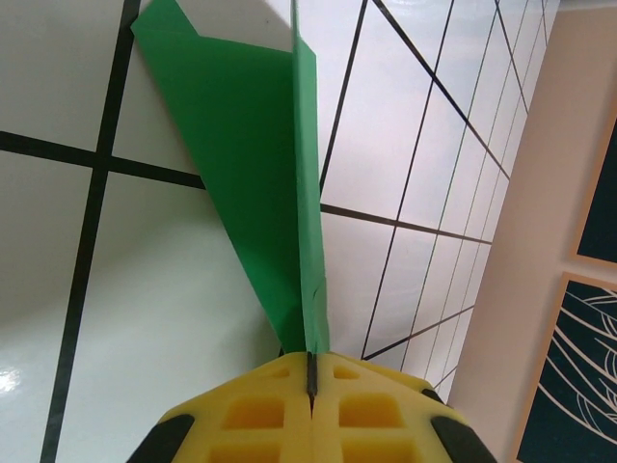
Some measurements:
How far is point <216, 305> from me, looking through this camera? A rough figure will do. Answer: approximately 6 in
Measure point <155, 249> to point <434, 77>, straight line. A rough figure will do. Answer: approximately 9 in
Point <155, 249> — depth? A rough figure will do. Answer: approximately 5 in
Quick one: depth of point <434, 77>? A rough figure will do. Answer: approximately 10 in
